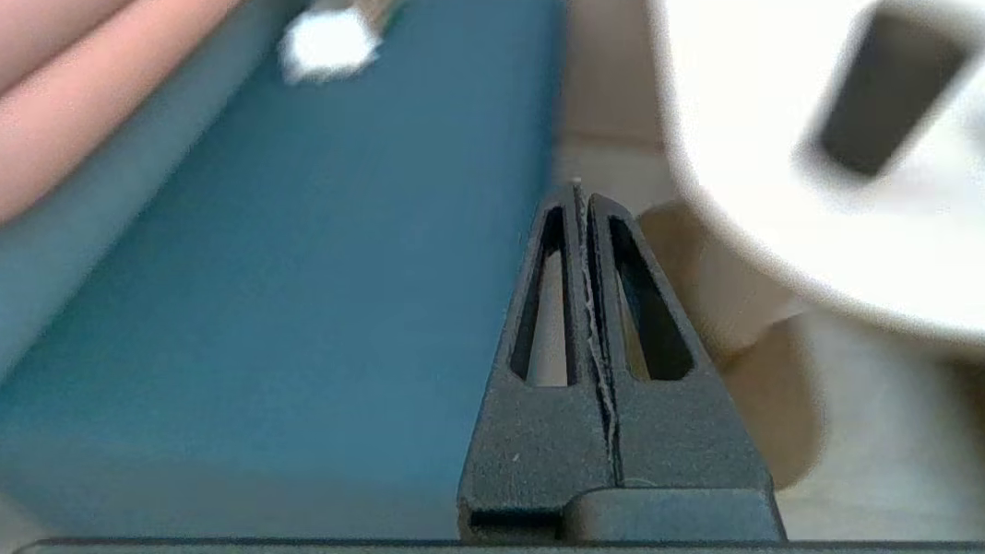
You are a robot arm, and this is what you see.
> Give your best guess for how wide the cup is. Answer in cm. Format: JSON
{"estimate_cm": 6.2}
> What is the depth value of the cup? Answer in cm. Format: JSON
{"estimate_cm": 41.2}
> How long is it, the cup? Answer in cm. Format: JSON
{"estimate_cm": 11.6}
